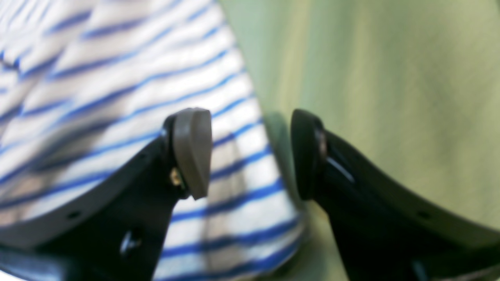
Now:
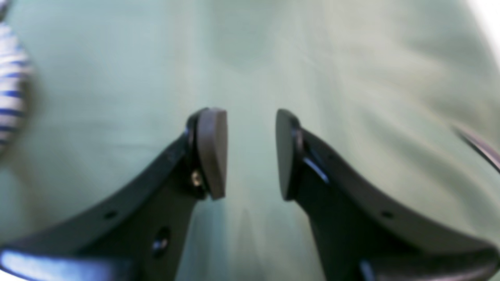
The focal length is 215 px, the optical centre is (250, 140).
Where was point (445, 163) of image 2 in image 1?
out of view
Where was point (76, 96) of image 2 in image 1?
[81, 163]
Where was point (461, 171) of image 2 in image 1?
out of view
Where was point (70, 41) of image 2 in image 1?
[85, 59]
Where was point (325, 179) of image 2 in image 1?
on the gripper
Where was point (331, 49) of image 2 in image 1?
out of view
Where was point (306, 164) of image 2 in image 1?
on the gripper
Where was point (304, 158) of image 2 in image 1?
on the gripper
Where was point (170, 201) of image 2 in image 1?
on the gripper
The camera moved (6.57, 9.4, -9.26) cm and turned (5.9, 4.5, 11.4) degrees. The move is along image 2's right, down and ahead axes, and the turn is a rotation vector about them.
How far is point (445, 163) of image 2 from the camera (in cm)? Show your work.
Match in image 1: out of view, so can't triangulate
Estimated depth ~ 17.7 cm
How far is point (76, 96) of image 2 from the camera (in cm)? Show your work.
Match in image 1: (81, 163)
Lens distortion: small
Corrected for the turn = (81, 163) rotated by (-5.9, -4.5, -11.4) degrees = (58, 226)
Disparity in y = 226 - 96 = 130 px
Pixels from centre = 226 - 140 = 86 px
Depth = (focal length * move down - pixels from centre * move ahead) / disparity = (215 * 9.4 - 86 * (-9.26)) / 130 = (2021 - (-796.36)) / 130 = 2817.36 / 130 = 21.7 cm
